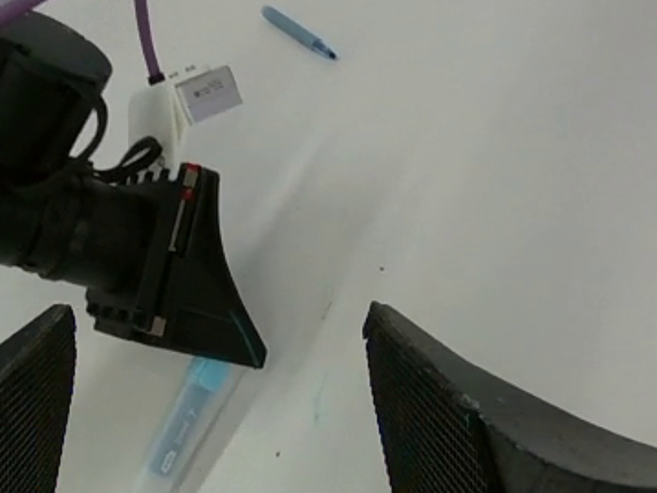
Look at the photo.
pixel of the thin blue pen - <299, 33>
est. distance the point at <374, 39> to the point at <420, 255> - 221 millimetres
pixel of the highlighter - <189, 427>
